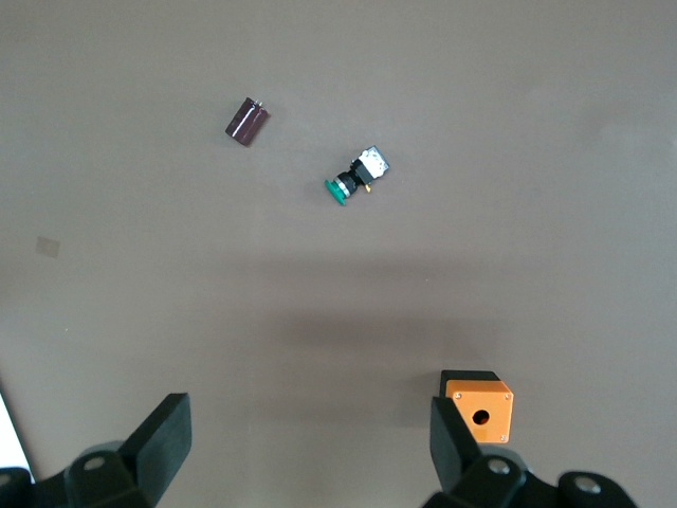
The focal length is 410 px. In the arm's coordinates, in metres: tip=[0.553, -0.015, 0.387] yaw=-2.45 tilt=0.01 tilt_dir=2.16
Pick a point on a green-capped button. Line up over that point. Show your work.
Green-capped button: pixel (353, 180)
Where the gripper would land: (330, 262)
Gap right in the picture ~ 0.030 m
Gap up in the picture ~ 0.107 m
Picture right, in the arm's axes = (cos(yaw), sin(yaw)) = (cos(-2.45), sin(-2.45)) = (-0.770, -0.638)
Picture up, in the arm's axes = (-sin(yaw), cos(yaw)) = (0.638, -0.770)
Move = gap right * picture right + gap up * picture up = 0.030 * (-0.770, -0.638) + 0.107 * (0.638, -0.770) = (0.045, -0.102) m
Target = tip + move = (0.553, -0.015) + (0.045, -0.102) = (0.598, -0.117) m
Distance to move = sqrt(0.045**2 + (-0.102)**2) = 0.111 m
Lined up before moving (within 0.02 m)? 0.111 >= 0.02, so no
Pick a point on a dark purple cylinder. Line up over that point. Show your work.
Dark purple cylinder: pixel (248, 120)
Where the gripper would land: (330, 262)
Gap right in the picture ~ -0.098 m
Gap up in the picture ~ 0.180 m
Picture right, in the arm's axes = (cos(yaw), sin(yaw)) = (cos(-2.45), sin(-2.45)) = (-0.770, -0.638)
Picture up, in the arm's axes = (-sin(yaw), cos(yaw)) = (0.638, -0.770)
Move = gap right * picture right + gap up * picture up = -0.098 * (-0.770, -0.638) + 0.180 * (0.638, -0.770) = (0.190, -0.076) m
Target = tip + move = (0.553, -0.015) + (0.190, -0.076) = (0.743, -0.091) m
Distance to move = sqrt(0.190**2 + (-0.076)**2) = 0.205 m
Lined up before moving (within 0.02 m)? 0.205 >= 0.02, so no
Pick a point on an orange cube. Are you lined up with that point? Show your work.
Orange cube: pixel (481, 407)
Where the gripper would land: (330, 262)
Gap right in the picture ~ 0.193 m
Gap up in the picture ~ -0.183 m
Picture right, in the arm's axes = (cos(yaw), sin(yaw)) = (cos(-2.45), sin(-2.45)) = (-0.770, -0.638)
Picture up, in the arm's axes = (-sin(yaw), cos(yaw)) = (0.638, -0.770)
Move = gap right * picture right + gap up * picture up = 0.193 * (-0.770, -0.638) + (-0.183) * (0.638, -0.770) = (-0.265, 0.018) m
Target = tip + move = (0.553, -0.015) + (-0.265, 0.018) = (0.288, 0.003) m
Distance to move = sqrt((-0.265)**2 + 0.018**2) = 0.266 m
Lined up (within 0.02 m)? 0.266 >= 0.02, so no
